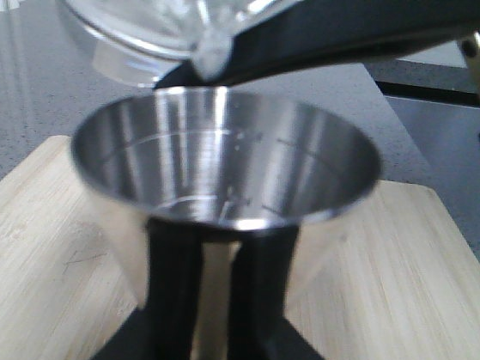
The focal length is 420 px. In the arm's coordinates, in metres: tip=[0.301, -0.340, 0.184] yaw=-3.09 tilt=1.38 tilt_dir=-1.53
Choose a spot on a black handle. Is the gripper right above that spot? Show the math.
Black handle: at (318, 32)
Where the gripper would land: (205, 309)
Offset right in the picture ≈ 0.018 m
Offset up in the picture ≈ 0.004 m
Picture right, in the arm's axes = (cos(yaw), sin(yaw)) = (cos(-3.09), sin(-3.09)) = (-0.999, -0.052)
Picture up, in the arm's axes = (-sin(yaw), cos(yaw)) = (0.052, -0.999)
Move = offset right · picture right + offset up · picture up = 0.018 · (-0.999, -0.052) + 0.004 · (0.052, -0.999) = (-0.018, -0.005) m
Goal = tip + move = (0.301, -0.340) + (-0.018, -0.005) = (0.283, -0.345) m
Distance to move = √((-0.018)² + (-0.005)²) = 0.019 m
Lined up (within 0.02 m)? 0.019 < 0.02, so yes
